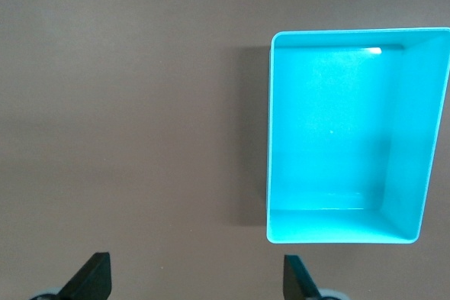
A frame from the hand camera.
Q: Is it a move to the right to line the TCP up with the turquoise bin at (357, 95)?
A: Yes
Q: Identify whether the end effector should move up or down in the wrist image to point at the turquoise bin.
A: Up
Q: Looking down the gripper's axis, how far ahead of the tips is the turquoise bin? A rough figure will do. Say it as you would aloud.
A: Thirty-five centimetres
